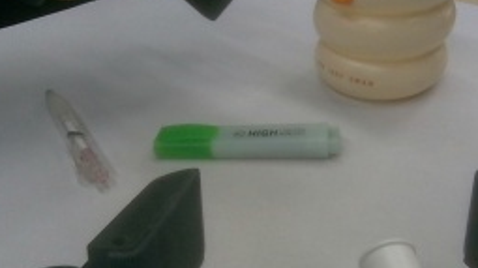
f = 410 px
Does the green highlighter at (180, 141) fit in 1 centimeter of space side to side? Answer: no
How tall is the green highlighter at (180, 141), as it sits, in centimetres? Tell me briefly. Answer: The green highlighter at (180, 141) rises 1.5 centimeters from the tabletop.
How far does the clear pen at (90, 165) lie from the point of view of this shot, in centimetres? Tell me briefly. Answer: Seen from the camera, the clear pen at (90, 165) lies at a depth of 26.9 centimeters.
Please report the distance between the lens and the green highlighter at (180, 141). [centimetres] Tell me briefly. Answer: The camera is separated from the green highlighter at (180, 141) by 26.6 centimeters.
